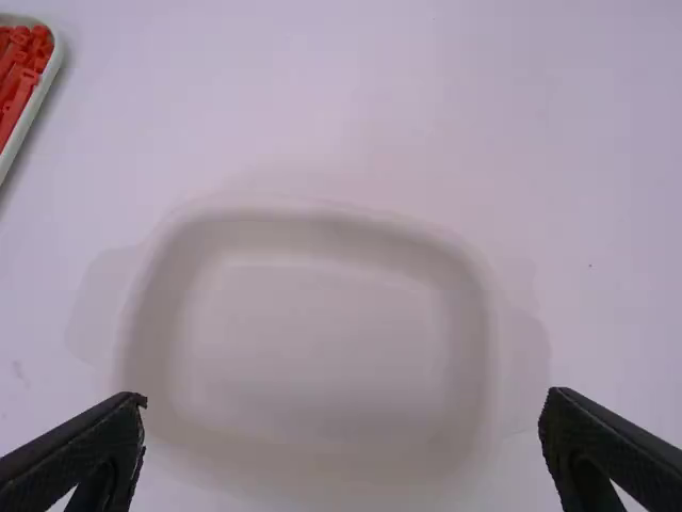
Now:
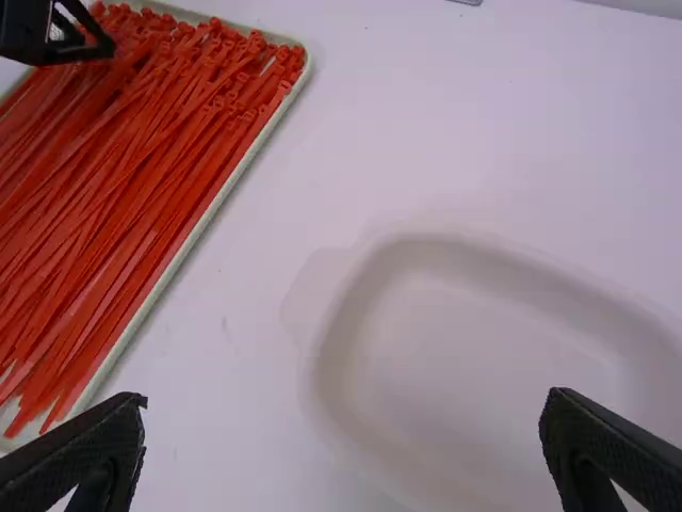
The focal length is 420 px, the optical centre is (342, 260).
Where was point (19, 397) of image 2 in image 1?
out of view
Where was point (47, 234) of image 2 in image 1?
out of view
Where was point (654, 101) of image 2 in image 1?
[418, 43]
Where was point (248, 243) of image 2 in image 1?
[28, 267]
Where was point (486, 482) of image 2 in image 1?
[335, 438]
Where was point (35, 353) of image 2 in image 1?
out of view
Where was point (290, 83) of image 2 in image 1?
[36, 71]
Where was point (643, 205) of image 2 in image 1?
[425, 139]
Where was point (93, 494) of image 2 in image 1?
on the gripper
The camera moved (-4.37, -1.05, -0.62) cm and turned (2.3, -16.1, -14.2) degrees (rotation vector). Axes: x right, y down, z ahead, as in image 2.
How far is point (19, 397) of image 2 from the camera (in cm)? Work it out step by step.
Match in image 1: out of view, so can't triangulate
Estimated depth ~ 27.2 cm
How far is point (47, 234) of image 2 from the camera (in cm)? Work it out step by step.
Match in image 1: out of view, so can't triangulate
Estimated depth ~ 31.1 cm
